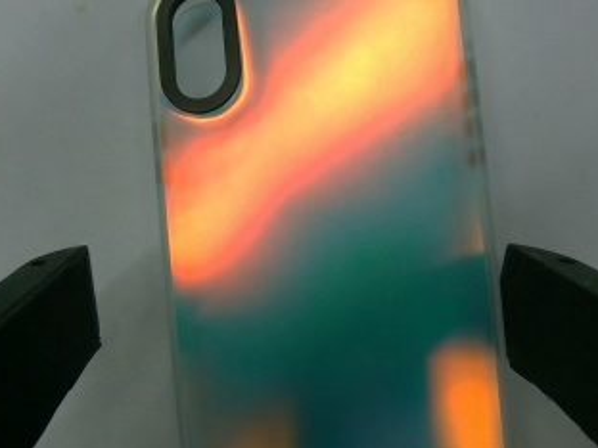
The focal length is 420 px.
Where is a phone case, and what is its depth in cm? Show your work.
Location: (328, 238)
Opposite edges: (162, 240), (487, 219)
Size in pixels = √((487 - 162)² + (240 - 219)²) = 326 px
True size ≈ 8.3 cm
Depth = focal length · true size / size in pixels = 420 · 8.3 / 326 = 10.7 cm
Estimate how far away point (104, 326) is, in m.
0.11
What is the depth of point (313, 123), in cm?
10.7
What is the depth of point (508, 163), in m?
0.10
